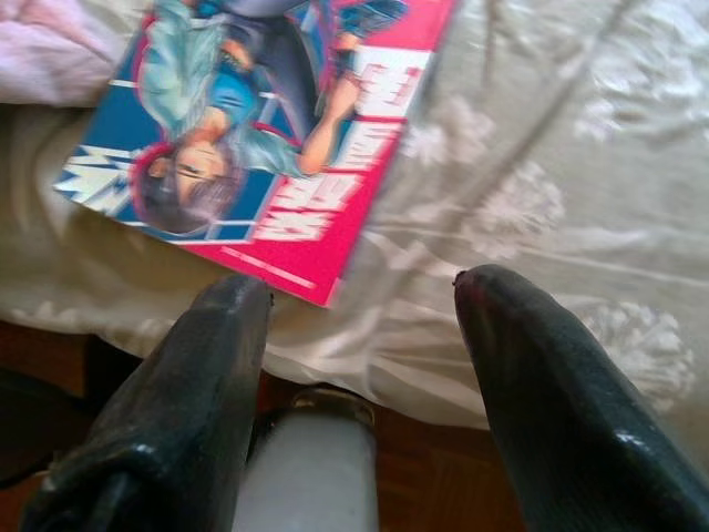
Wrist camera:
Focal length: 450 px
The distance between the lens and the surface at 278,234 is 233 mm.
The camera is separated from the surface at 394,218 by 248 mm.
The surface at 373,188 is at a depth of 237 mm.
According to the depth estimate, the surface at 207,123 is 232 mm from the camera.
